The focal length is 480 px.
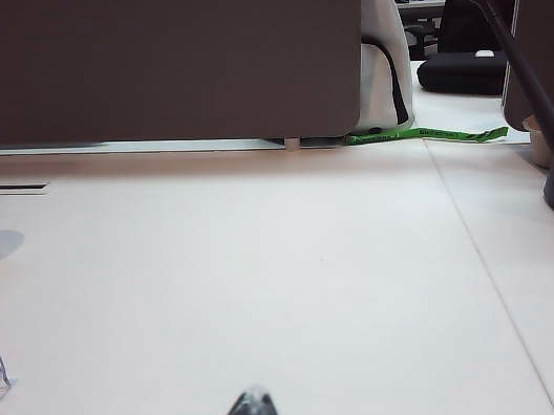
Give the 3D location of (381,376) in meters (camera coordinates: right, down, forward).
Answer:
(0.069, 0.112, 0.312)

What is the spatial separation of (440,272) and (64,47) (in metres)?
0.589

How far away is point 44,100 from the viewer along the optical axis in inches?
28.65

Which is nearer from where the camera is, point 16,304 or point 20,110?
point 16,304

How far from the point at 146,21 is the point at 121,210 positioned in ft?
0.875

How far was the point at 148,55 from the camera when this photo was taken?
0.678 m

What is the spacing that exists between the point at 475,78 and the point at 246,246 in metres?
0.712

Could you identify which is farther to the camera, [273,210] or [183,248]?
[273,210]

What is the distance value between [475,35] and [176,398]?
9.623 ft

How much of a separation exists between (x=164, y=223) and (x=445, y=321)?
0.318 meters

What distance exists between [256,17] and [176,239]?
32.6cm

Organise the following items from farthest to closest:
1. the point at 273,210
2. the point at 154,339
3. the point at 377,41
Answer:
the point at 377,41 > the point at 273,210 > the point at 154,339

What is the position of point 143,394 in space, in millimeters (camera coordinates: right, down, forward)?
(-87, 122, 316)

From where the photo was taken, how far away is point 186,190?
2.026 feet

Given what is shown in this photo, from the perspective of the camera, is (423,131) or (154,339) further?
(423,131)

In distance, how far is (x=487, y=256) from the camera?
1.416ft

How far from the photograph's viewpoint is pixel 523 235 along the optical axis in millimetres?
460

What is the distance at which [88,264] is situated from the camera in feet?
1.538

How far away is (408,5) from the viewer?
3560 millimetres

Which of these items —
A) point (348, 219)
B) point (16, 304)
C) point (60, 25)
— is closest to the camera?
point (16, 304)

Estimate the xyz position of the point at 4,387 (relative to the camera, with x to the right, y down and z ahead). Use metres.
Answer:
(-0.183, 0.121, 0.330)

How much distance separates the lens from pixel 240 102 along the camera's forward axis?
0.695m

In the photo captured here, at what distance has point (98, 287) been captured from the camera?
432 mm
